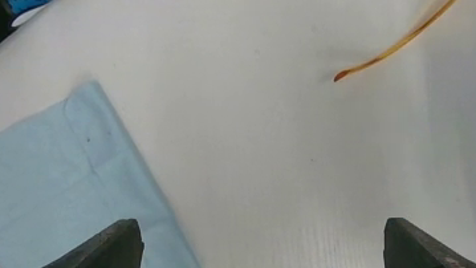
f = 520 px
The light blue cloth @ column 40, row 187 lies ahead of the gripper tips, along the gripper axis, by 108 mm.
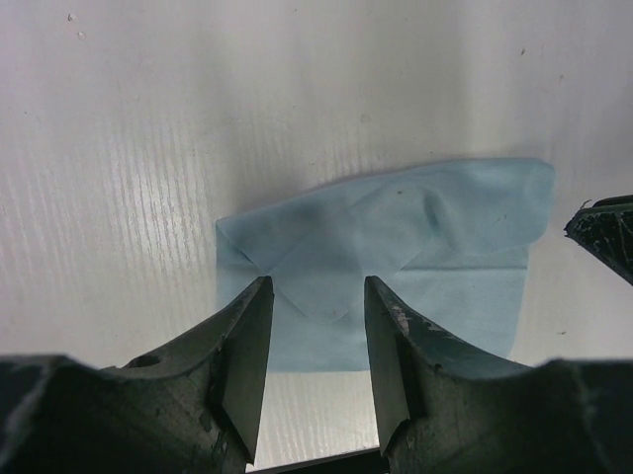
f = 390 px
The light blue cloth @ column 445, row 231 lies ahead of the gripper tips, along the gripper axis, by 25 mm.
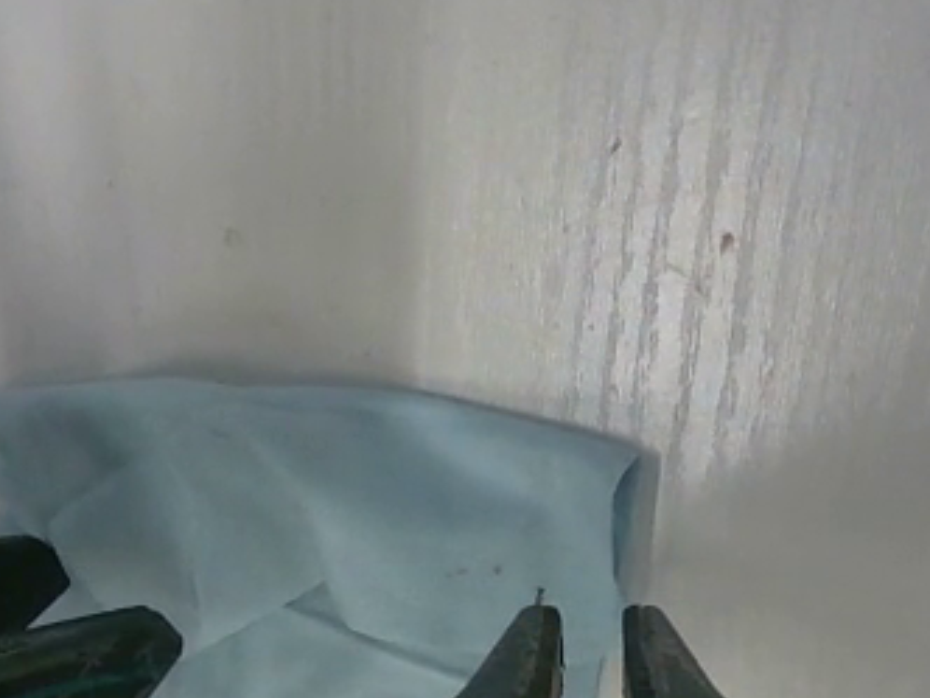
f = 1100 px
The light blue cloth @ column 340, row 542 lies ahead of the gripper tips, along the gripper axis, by 29 mm.
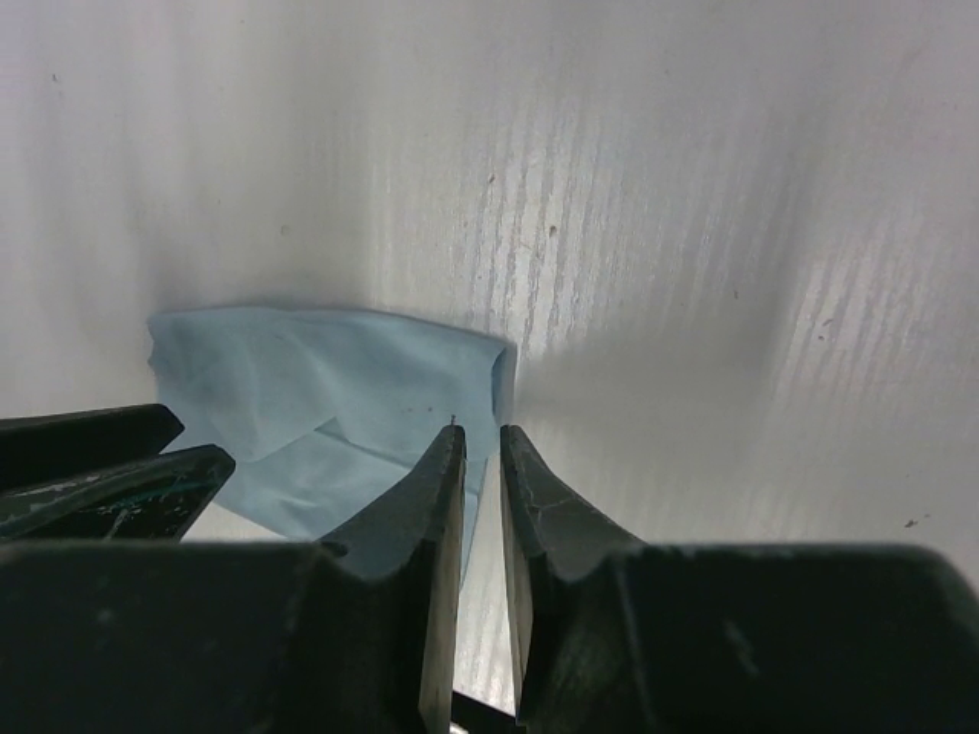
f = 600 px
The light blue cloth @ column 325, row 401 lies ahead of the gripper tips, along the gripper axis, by 33 mm.
